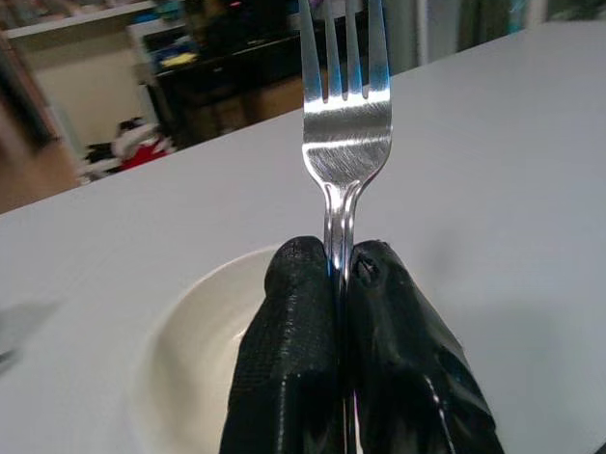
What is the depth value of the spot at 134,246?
about 440 mm
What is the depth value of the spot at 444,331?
about 67 mm
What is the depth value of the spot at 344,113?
about 123 mm
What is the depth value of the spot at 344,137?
about 120 mm
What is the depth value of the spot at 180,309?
about 246 mm
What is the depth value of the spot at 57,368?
about 304 mm
